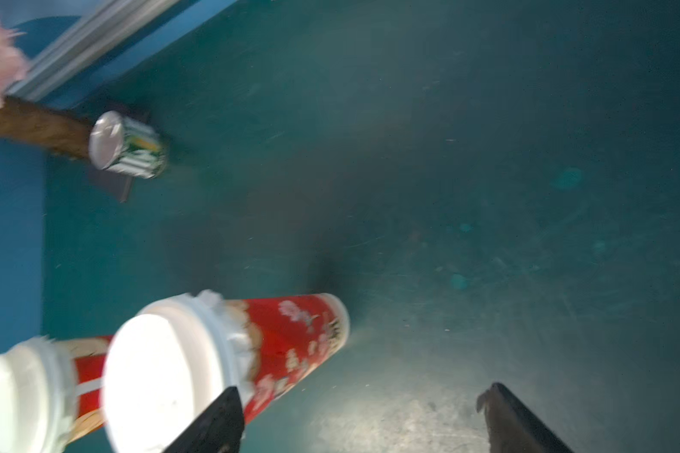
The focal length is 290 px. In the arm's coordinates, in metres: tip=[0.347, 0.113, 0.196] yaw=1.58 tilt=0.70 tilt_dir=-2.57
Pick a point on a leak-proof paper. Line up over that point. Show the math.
Leak-proof paper: pixel (242, 332)
Spot straight below the gripper: (442, 324)
Error right in the image ≈ -0.092 m
Error up in the image ≈ 0.009 m (as if seen from straight overhead; perspective puts the point's pixel below the landing spot)
Image right, in the arm's axes = (cos(yaw), sin(yaw)) = (cos(1.58), sin(1.58)) = (-0.009, 1.000)
Image up, in the arm's axes = (-sin(yaw), cos(yaw)) = (-1.000, -0.009)
Move = error right × image right + error up × image up = -0.092 × (-0.009, 1.000) + 0.009 × (-1.000, -0.009) = (-0.008, -0.092) m
New position = tip + move = (0.347, 0.113) + (-0.008, -0.092) = (0.339, 0.021) m
Length of the move = √((-0.008)² + (-0.092)²) = 0.092 m
Lined up to begin with (within 0.02 m)? 0.092 ≥ 0.02, so no
